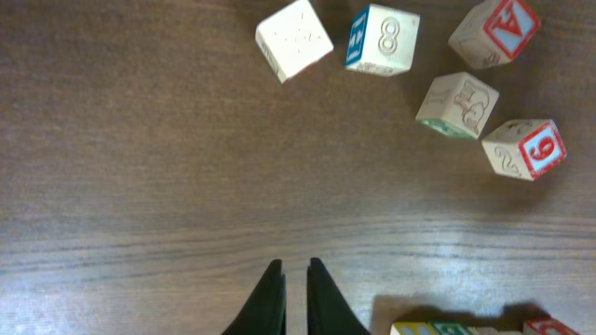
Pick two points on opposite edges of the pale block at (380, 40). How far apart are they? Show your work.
Real span ≈ 3.8 cm
Endpoints: (350, 35), (414, 47)
Apparent span = √((414 − 350)² + (47 − 35)²) = 65 px
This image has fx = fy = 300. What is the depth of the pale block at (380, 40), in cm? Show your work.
Depth = focal length × real span ÷ apparent span = 300 × 3.8 ÷ 65 = 17.5 cm
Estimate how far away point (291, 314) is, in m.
0.215
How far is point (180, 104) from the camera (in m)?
0.183
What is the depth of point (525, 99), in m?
0.222
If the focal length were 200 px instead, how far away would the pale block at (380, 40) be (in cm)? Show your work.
Depth = focal length × real span ÷ apparent span = 200 × 3.8 ÷ 65 = 11.7 cm
